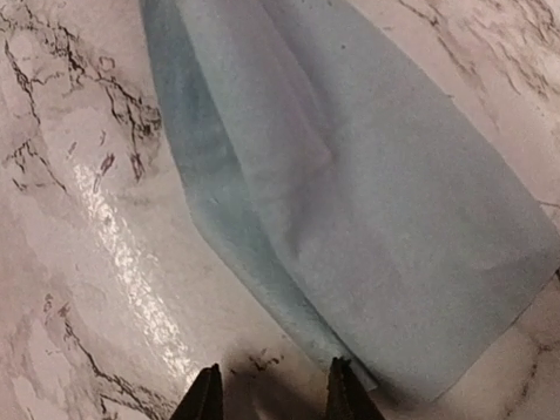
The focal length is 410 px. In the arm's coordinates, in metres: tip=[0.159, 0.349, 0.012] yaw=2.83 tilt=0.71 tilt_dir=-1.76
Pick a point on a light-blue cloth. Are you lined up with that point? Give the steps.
Light-blue cloth: at (351, 196)
Spot straight below the gripper: (275, 383)
Error right in the picture: about 0.020 m
Error up in the picture: about 0.048 m
Picture right, in the arm's axes = (cos(yaw), sin(yaw)) = (cos(2.83), sin(2.83)) = (-0.952, 0.307)
Picture up, in the arm's axes = (-sin(yaw), cos(yaw)) = (-0.307, -0.952)
Move = error right * picture right + error up * picture up = 0.020 * (-0.952, 0.307) + 0.048 * (-0.307, -0.952) = (-0.034, -0.040) m
New position = tip + move = (0.159, 0.349) + (-0.034, -0.040) = (0.125, 0.309) m
Distance to move = sqrt((-0.034)^2 + (-0.040)^2) = 0.052 m
Lined up (within 0.02 m)? 0.052 >= 0.02, so no
